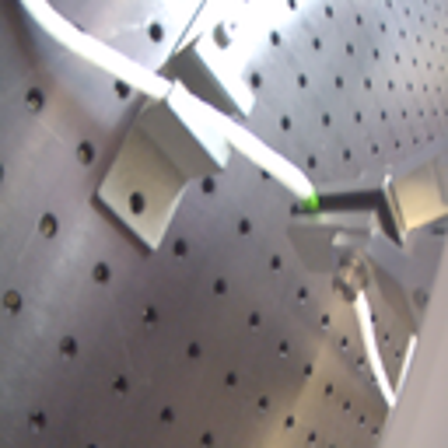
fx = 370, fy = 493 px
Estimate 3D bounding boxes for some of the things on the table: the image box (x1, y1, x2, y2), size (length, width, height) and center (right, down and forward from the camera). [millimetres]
- metal angle bracket: [98, 84, 231, 248], [35, 29, 28], [-23, -14, 132] mm

